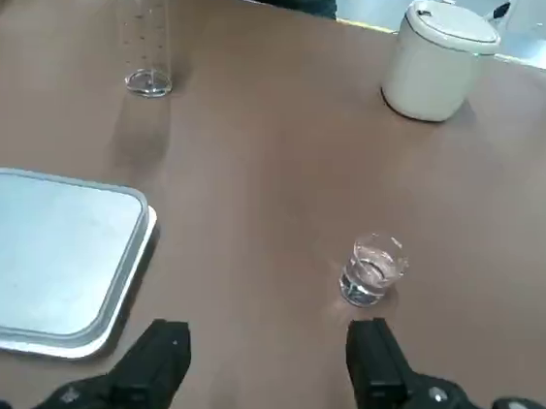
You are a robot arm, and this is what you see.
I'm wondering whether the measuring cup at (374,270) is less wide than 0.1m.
Yes.
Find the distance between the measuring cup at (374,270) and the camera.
Approximately 33.4cm.
